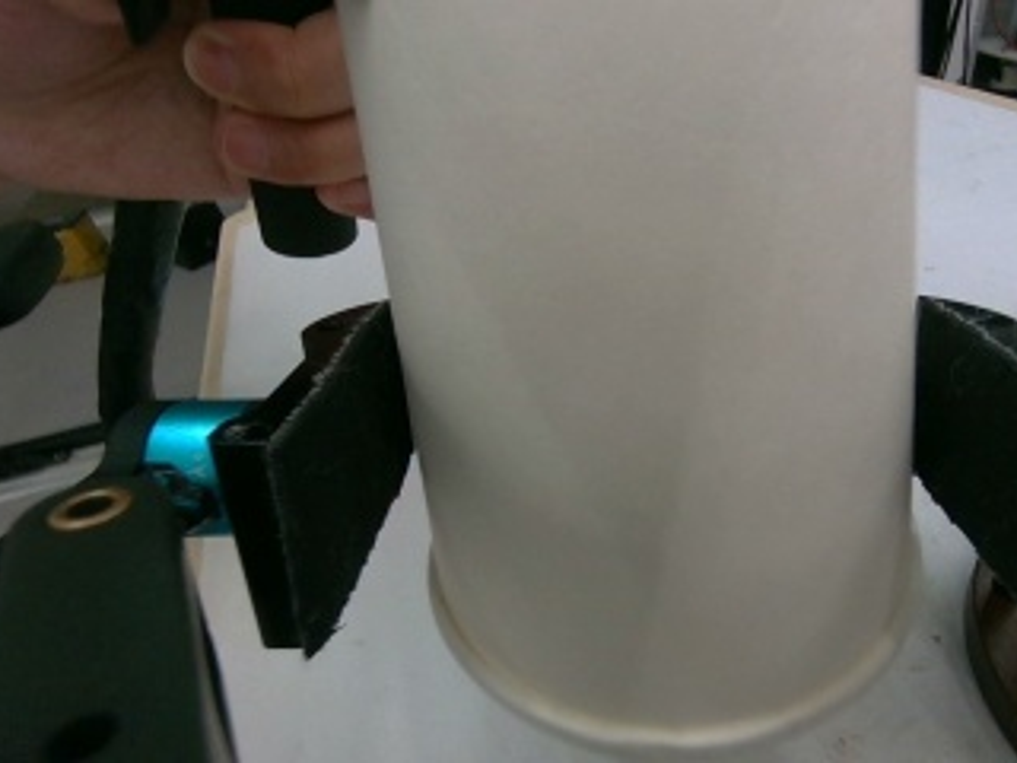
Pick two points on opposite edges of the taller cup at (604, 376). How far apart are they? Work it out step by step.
Actual size ≈ 6.4 cm
Edges: (408, 376), (910, 376)
Apparent size = 910 - 408 = 502 px
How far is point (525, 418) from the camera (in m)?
0.079
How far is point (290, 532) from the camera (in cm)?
7.4
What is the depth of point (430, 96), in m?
0.071
